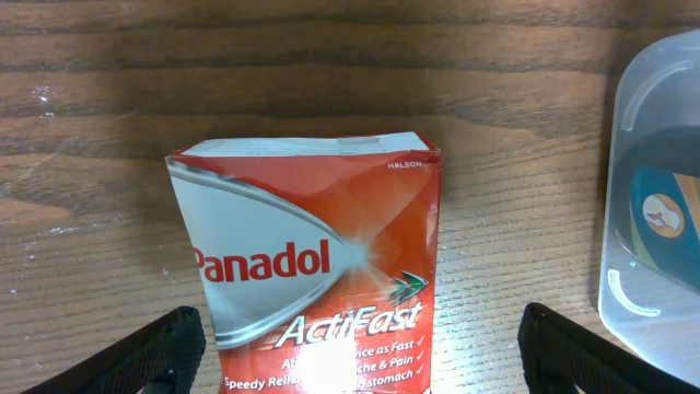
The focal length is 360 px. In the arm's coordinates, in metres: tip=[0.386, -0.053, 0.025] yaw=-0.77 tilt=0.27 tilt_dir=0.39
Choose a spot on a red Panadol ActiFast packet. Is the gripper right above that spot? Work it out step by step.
Red Panadol ActiFast packet: at (310, 209)
Where the gripper would land: (349, 323)
Gap right in the image ≈ -0.010 m
Gap up in the image ≈ 0.032 m
Image right, in the arm's axes = (cos(yaw), sin(yaw)) = (cos(-0.77), sin(-0.77)) = (0.718, -0.696)
Image up, in the arm's axes = (-sin(yaw), cos(yaw)) = (0.696, 0.718)
Move = gap right × image right + gap up × image up = -0.010 × (0.718, -0.696) + 0.032 × (0.696, 0.718) = (0.015, 0.030) m
Goal = tip + move = (0.386, -0.053) + (0.015, 0.030) = (0.401, -0.023) m
Distance to move = √(0.015² + 0.030²) = 0.034 m
Lined up (within 0.02 m)? 0.034 ≥ 0.02, so no
